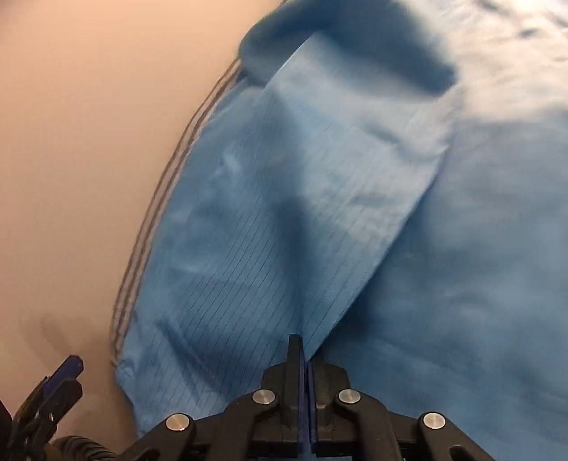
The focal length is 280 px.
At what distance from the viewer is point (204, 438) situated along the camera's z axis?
5.6 centimetres

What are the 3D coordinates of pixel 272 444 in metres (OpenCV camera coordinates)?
(-0.004, 0.056, 0.056)

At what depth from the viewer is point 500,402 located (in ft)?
0.259

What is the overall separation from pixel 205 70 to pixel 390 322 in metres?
0.438

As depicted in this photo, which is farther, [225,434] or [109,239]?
[109,239]

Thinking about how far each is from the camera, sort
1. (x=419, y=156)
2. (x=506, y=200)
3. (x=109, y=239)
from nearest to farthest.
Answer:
(x=506, y=200) → (x=419, y=156) → (x=109, y=239)

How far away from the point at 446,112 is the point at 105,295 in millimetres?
481

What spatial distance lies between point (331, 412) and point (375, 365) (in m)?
0.072

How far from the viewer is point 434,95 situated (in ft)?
0.558

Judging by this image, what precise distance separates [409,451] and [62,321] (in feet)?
1.529

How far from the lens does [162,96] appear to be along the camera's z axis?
0.350 m

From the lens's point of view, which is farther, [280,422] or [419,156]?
[419,156]

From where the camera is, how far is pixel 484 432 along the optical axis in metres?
0.076

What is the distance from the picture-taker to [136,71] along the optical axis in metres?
0.310

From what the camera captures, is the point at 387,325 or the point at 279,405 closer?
the point at 279,405

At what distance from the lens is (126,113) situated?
12.68 inches

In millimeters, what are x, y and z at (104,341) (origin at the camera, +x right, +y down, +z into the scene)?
(-305, 174, 361)

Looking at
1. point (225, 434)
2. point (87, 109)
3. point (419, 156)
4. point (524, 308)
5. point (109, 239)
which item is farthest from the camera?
point (109, 239)

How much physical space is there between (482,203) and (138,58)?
43.8 cm

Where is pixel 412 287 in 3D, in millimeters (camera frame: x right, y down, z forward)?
(71, 30, 139)

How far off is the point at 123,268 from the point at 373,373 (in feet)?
1.264

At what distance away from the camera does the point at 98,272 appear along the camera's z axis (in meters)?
0.346

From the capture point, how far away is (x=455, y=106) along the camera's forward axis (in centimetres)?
16.2
